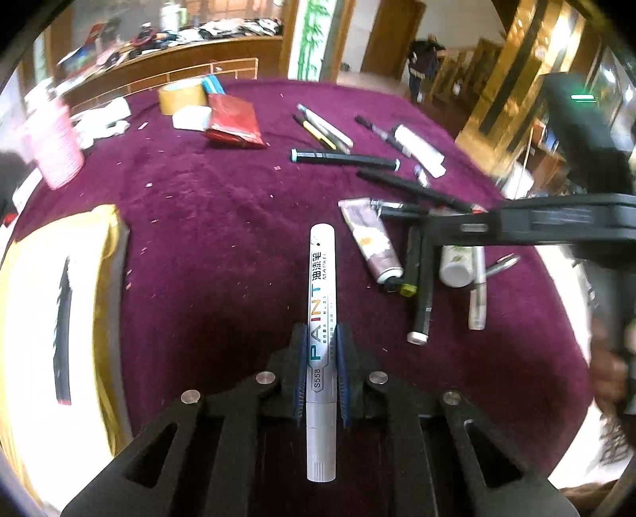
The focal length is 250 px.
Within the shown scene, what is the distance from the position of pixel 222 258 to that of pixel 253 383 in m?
0.14

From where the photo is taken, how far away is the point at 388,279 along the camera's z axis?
7.46 inches

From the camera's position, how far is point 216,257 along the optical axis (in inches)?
7.52

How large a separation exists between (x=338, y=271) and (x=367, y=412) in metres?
0.15

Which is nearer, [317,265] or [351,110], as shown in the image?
[317,265]

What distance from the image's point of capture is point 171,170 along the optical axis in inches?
9.43

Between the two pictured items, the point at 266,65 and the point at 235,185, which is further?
the point at 266,65

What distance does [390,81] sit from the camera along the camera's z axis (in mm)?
3364

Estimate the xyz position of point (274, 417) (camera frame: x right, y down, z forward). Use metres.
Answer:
(-0.013, 0.043, 0.061)

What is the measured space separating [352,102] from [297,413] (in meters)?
0.56

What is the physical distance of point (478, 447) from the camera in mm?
42

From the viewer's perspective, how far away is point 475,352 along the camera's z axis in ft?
0.60

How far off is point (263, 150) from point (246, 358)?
0.25m

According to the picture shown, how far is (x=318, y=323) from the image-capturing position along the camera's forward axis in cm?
11.7

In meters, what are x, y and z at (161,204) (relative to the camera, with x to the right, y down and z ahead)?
(-0.164, -0.068, 0.210)

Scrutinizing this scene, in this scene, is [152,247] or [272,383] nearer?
[272,383]

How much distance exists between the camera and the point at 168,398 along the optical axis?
0.414 feet

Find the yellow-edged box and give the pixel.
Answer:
(60, 318)
